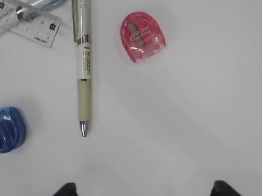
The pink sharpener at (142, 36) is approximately 0.038 metres in width.
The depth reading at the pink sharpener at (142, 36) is 0.265 metres.
